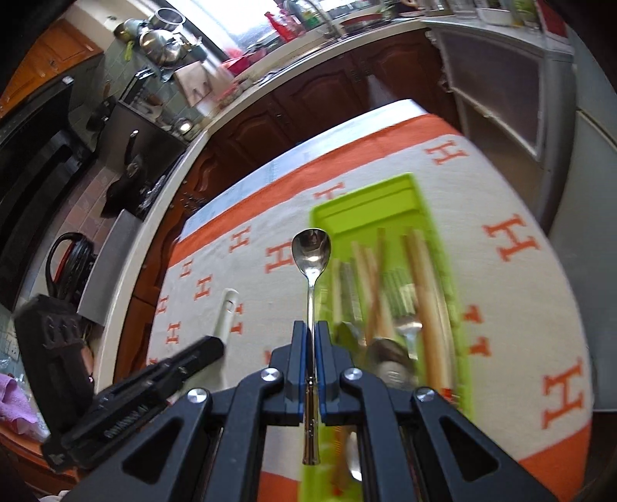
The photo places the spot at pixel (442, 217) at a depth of 211 mm.
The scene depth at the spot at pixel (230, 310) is 318 mm.
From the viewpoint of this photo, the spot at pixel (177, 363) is 141 mm away.
